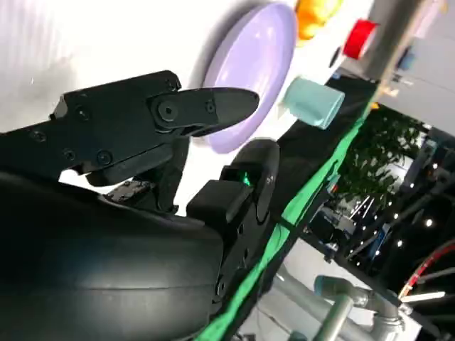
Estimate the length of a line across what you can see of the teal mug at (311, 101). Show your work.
Real size: about 7.9 cm
Edges: (304, 122), (319, 84)
Apparent size = sqrt((319 - 304)^2 + (122 - 84)^2) = 41 px
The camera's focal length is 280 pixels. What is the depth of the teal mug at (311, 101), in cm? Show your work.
Depth = focal length * real size / apparent size = 280 * 7.9 / 41 = 54.0 cm
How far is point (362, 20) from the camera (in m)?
0.72
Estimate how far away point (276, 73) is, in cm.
41.8
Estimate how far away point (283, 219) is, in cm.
89.1
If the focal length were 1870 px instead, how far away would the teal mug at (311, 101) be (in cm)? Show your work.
Depth = focal length * real size / apparent size = 1870 * 7.9 / 41 = 360.3 cm
